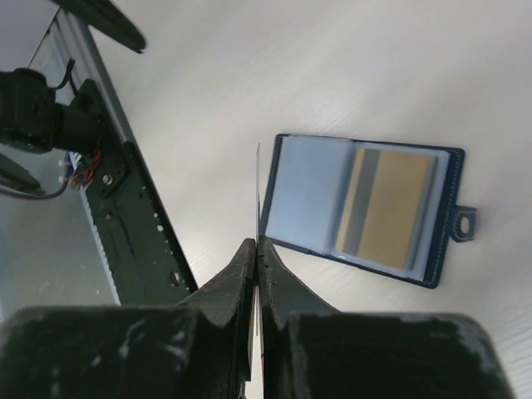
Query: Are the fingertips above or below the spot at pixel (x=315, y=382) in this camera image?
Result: Above.
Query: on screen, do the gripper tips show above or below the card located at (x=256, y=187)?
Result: Below.
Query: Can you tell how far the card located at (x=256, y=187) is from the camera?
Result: 0.328m.
